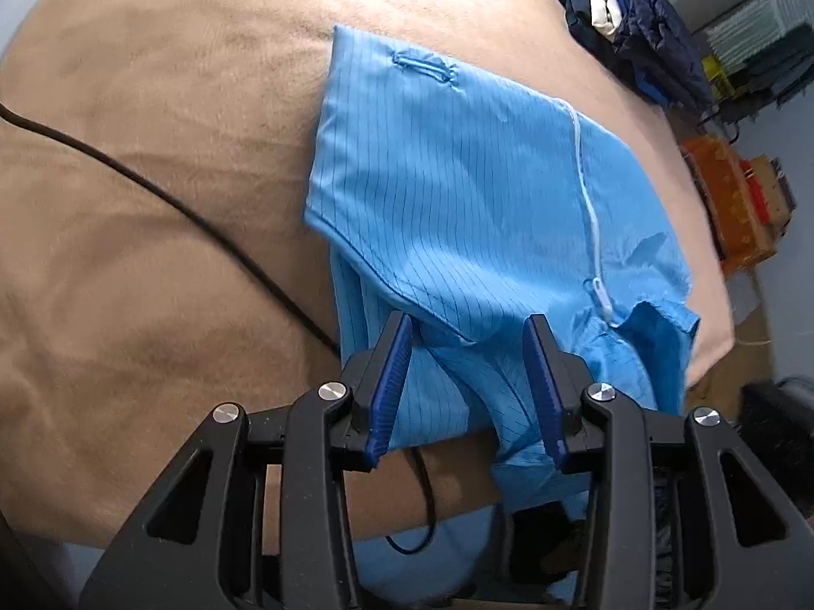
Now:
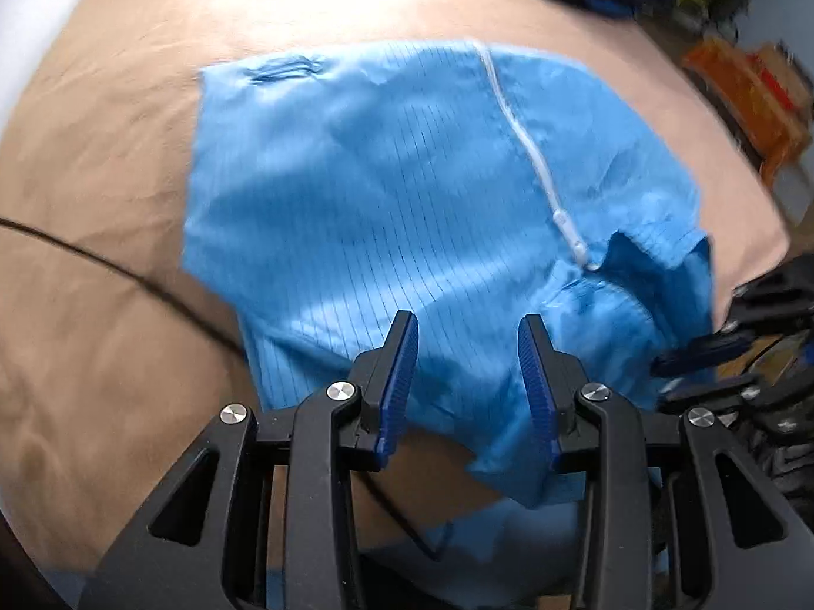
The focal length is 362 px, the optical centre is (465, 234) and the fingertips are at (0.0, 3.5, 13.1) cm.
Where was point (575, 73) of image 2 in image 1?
[631, 159]
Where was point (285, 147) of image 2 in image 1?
[422, 147]
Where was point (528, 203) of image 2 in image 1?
[580, 260]
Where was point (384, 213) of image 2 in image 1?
[490, 241]
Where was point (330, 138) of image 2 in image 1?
[457, 155]
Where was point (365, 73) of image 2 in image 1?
[493, 104]
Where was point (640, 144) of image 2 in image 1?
[661, 235]
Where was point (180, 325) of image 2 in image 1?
[250, 290]
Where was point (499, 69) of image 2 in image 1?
[583, 137]
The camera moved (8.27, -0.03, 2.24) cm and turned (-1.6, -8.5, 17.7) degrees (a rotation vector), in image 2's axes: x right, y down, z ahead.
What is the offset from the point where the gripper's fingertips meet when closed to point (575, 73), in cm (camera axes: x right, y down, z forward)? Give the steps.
In image 1: (631, 159)
Lens distortion: large, but it has little effect on this depth
Without the rotation = (631, 159) rotated by (1.6, 8.5, -17.7) degrees = (666, 82)
Parallax in x = 666 - 575 = 91 px
Pixels from centre = 666 - 465 = 201 px
Depth = (focal length · move right - pixels from centre · move ahead) / parallax = (362 · 8.27 - 201 · 2.24) / 91 = (2993.74 - 450.24) / 91 = 2543.5 / 91 = 28.0 cm
Right of the camera ≈ 9.4 cm
Down from the camera ≈ -13.8 cm
From the fingertips = (right, down, depth) - fingertips = (9.4, -13.8, 28.0) - (0.0, 3.5, 13.1) = (9.4, -17.3, 14.9) cm
Would closing now pinch that exact spot? no
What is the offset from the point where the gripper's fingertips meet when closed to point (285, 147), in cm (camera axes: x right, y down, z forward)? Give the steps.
In image 1: (422, 147)
Lens distortion: too large to triangulate
Depth by eye ≈ 16.0 cm
Right of the camera ≈ -9.0 cm
Down from the camera ≈ -4.3 cm
From the fingertips = (right, down, depth) - fingertips = (-9.0, -4.3, 16.0) - (0.0, 3.5, 13.1) = (-9.0, -7.8, 2.9) cm
Would closing now pinch that exact spot? no
